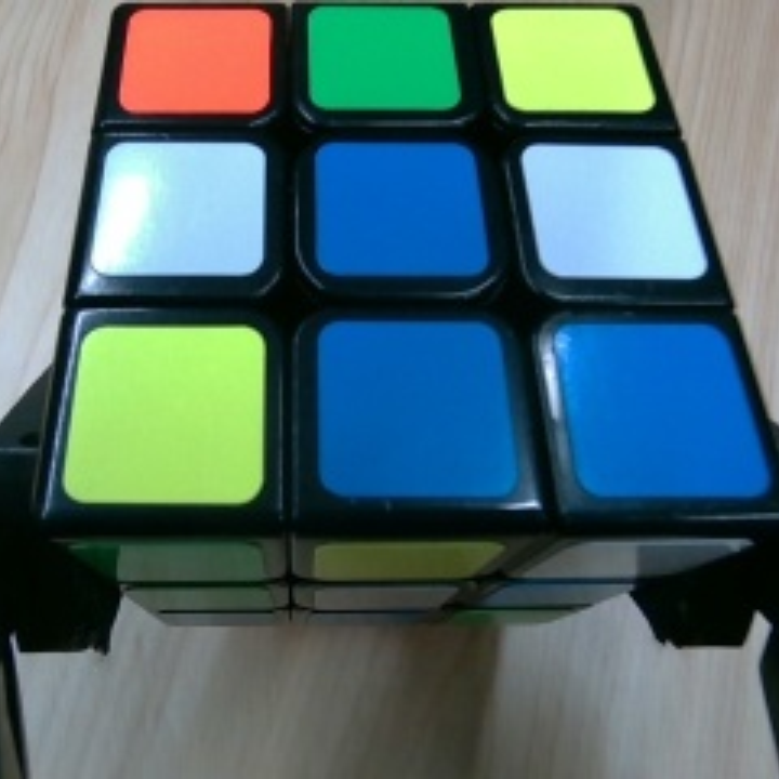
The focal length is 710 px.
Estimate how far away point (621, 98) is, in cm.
7.4
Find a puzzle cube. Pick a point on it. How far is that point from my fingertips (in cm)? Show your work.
Where the fingertips would meet: pixel (375, 430), depth ≈ 11.2 cm
Puzzle cube: pixel (404, 271), depth ≈ 6.7 cm
Forward = object depth - fingertip depth = 6.7 - 11.2 = -4.5 cm
Right of the fingertips ≈ -0.2 cm
Down from the fingertips ≈ -1.8 cm
Distance = √(forward² + right² + down²) = √((-4.5)² + (-0.2)² + (-1.8)²) = 4.9 cm
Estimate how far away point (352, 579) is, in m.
0.072
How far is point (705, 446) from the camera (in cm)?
6.0
